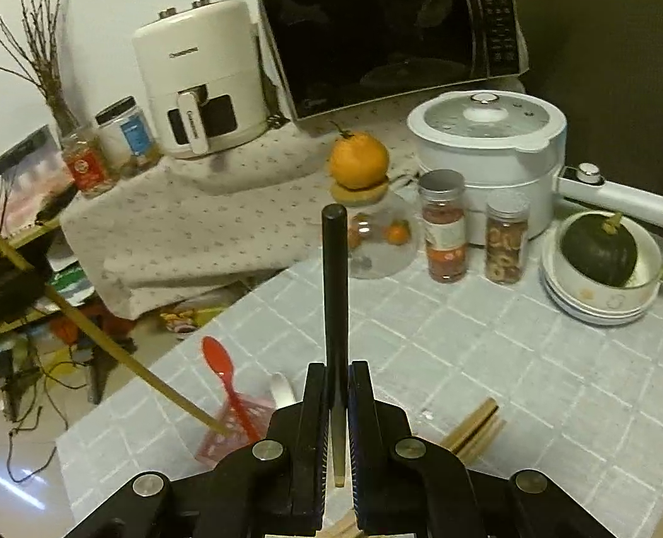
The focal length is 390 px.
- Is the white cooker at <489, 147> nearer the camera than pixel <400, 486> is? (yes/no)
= No.
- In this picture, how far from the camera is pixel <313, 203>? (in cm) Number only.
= 77.9
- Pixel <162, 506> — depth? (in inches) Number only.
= 2.4
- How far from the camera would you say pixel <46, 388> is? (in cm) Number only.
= 89.2
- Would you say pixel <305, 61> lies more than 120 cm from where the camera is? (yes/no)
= No.
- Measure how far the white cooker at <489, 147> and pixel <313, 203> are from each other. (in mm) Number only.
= 420
